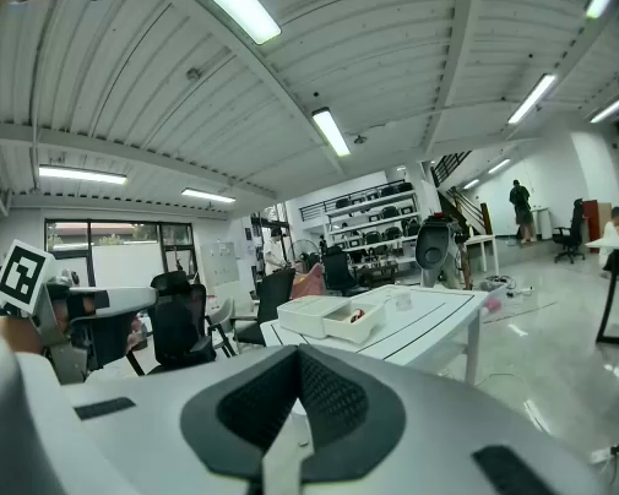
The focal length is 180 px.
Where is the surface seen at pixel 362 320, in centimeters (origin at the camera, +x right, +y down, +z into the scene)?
(15.1, 20.5, 49.5)

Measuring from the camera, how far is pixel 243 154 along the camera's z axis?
2735 mm

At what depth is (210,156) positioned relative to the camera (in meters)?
2.509

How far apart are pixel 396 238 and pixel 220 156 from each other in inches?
134.55

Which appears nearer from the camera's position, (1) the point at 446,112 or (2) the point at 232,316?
(2) the point at 232,316

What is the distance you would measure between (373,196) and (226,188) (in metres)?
3.031

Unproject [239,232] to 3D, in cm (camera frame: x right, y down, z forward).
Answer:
(-207.9, -46.6, 527.5)

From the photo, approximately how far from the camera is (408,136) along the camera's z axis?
118.00 inches

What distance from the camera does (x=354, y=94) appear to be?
191.6 cm

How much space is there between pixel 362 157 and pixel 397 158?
2.550 ft

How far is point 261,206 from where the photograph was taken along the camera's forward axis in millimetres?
4630

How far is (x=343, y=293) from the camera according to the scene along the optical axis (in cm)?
328.8

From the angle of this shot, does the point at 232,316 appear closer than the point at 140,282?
Yes

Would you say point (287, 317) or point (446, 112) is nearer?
point (287, 317)

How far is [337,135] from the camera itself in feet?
7.237

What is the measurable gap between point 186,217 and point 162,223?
28.26 inches

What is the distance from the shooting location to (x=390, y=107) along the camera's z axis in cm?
218.4
